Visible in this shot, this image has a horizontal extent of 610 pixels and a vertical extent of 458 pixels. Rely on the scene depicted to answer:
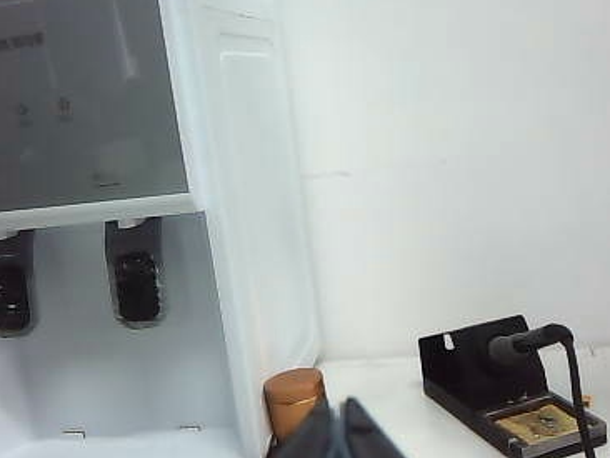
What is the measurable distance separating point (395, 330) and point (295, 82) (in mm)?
271

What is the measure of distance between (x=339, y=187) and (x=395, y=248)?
85mm

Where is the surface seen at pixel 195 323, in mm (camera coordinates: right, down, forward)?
(-86, 75, 599)

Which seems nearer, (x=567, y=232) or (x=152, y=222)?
(x=152, y=222)

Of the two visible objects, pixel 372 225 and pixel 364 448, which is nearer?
pixel 364 448

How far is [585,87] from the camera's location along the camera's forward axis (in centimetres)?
70.3

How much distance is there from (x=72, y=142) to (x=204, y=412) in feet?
0.797

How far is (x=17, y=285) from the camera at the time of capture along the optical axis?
573 mm

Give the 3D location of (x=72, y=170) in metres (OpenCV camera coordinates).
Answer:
(-0.159, -0.040, 0.525)

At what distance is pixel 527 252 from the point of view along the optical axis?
29.17 inches

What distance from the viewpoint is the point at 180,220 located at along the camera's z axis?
0.576 m

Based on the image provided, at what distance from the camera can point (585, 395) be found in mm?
635

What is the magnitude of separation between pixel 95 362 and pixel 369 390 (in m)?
0.245

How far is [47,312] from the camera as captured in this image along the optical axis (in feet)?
2.046

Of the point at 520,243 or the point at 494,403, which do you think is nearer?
the point at 494,403

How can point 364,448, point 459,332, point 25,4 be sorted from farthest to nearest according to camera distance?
point 459,332
point 25,4
point 364,448

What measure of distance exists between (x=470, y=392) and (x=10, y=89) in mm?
415

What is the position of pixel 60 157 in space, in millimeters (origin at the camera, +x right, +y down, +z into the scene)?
(-167, -49, 524)

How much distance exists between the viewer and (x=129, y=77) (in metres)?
0.505

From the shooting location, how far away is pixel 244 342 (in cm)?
55.4

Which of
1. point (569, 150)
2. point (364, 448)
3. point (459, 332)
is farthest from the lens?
point (569, 150)

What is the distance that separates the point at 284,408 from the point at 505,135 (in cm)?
34.1

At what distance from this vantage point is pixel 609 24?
688 millimetres
